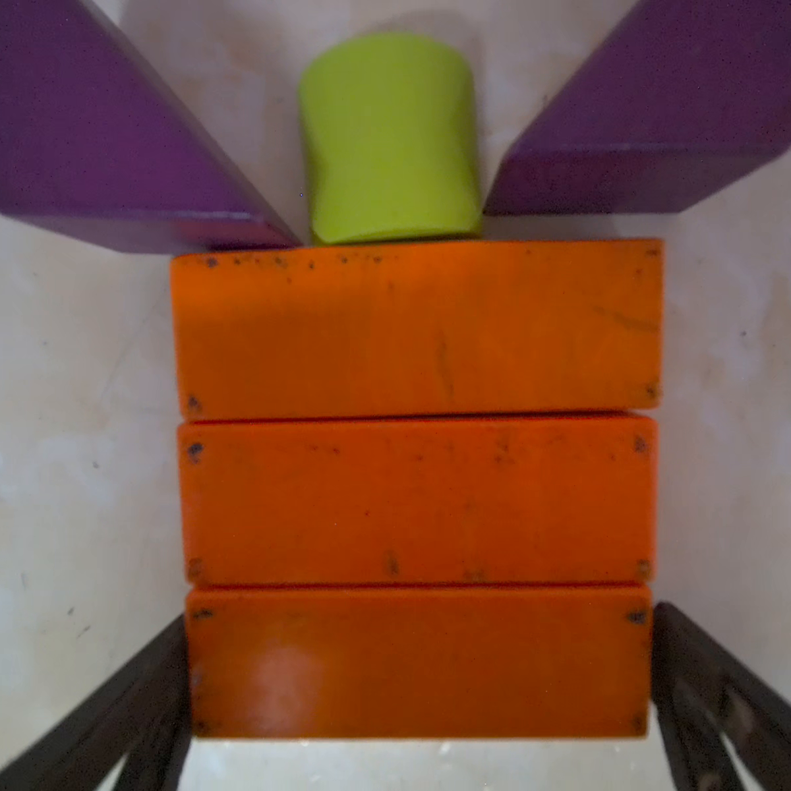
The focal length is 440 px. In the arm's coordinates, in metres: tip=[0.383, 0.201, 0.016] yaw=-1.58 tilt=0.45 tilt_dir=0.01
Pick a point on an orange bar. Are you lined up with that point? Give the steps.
Orange bar: pixel (441, 327)
Going straight down, the gripper lands at: (417, 644)
Offset right in the image ≈ 0.004 m
Offset up in the image ≈ 0.061 m
Image right, in the arm's axes = (cos(yaw), sin(yaw)) = (cos(-1.58), sin(-1.58)) = (-0.009, -1.000)
Image up, in the arm's axes = (-sin(yaw), cos(yaw)) = (1.000, -0.009)
Move = offset right × image right + offset up × image up = 0.004 × (-0.009, -1.000) + 0.061 × (1.000, -0.009) = (0.061, -0.005) m
Goal = tip + move = (0.383, 0.201) + (0.061, -0.005) = (0.444, 0.196) m
Length of the move = √(0.061² + (-0.005)²) = 0.061 m
Lined up (within 0.02 m)? 0.061 ≥ 0.02, so no
